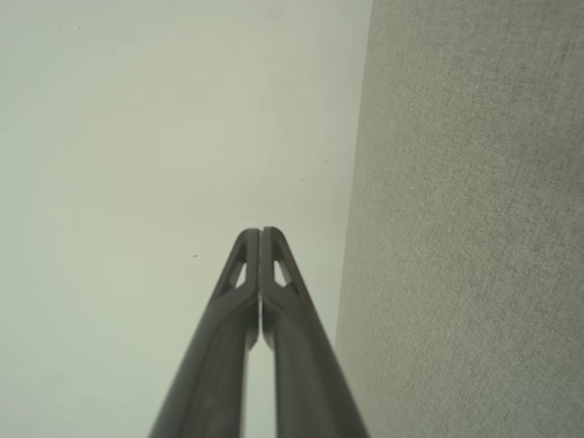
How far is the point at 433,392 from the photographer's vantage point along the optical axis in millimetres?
283

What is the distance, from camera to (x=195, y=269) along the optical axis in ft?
2.34

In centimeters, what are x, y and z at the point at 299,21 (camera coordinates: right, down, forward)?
(1.0, -28.0, 51.4)

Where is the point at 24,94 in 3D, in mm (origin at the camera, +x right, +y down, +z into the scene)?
(-410, -190, 533)

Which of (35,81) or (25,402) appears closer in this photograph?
(35,81)

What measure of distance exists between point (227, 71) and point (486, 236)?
454 millimetres

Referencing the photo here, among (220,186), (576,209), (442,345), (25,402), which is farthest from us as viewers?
(25,402)

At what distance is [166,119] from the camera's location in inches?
22.52

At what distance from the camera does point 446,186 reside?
0.804 ft

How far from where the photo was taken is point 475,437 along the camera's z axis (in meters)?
0.23

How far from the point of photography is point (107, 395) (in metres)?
0.78

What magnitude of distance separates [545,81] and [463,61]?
6.7 centimetres

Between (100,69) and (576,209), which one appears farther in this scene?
(100,69)

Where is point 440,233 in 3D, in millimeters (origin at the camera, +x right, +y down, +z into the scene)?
(99, 9, 256)

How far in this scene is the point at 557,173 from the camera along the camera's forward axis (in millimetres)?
160

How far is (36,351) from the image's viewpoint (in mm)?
768

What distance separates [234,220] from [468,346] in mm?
494

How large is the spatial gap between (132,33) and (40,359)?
70.0cm

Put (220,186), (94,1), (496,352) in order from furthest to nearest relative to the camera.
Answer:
(220,186)
(94,1)
(496,352)

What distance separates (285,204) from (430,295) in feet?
1.36

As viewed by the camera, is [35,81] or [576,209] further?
[35,81]

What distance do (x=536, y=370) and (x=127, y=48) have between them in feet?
1.91

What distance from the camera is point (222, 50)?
52.8 centimetres
